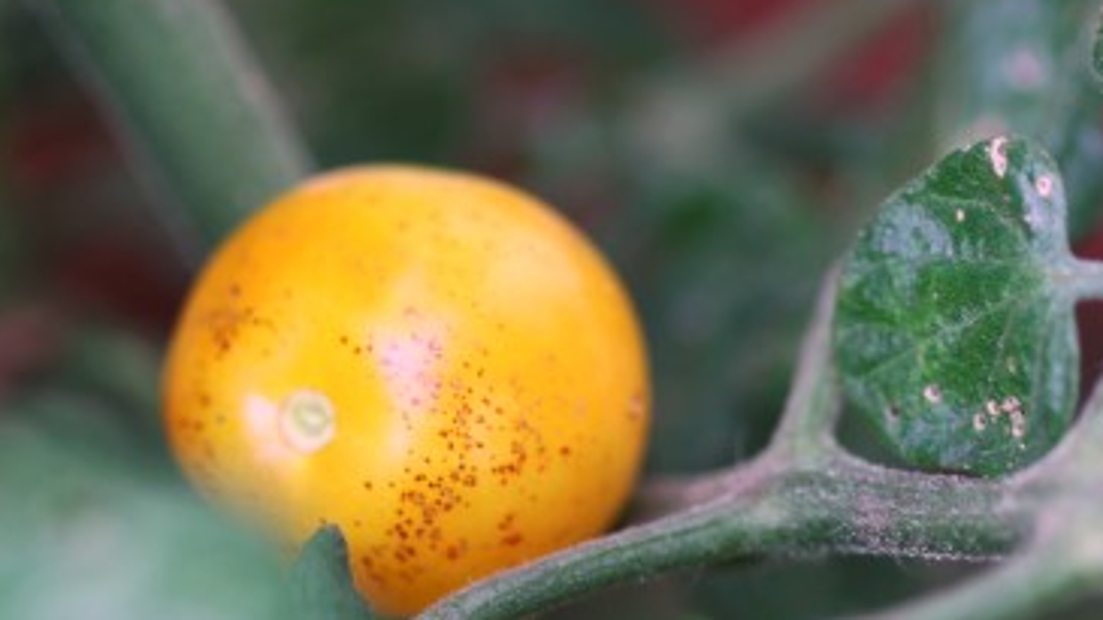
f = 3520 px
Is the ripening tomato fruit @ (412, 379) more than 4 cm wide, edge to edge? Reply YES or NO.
NO

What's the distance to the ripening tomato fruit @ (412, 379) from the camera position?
about 18 cm

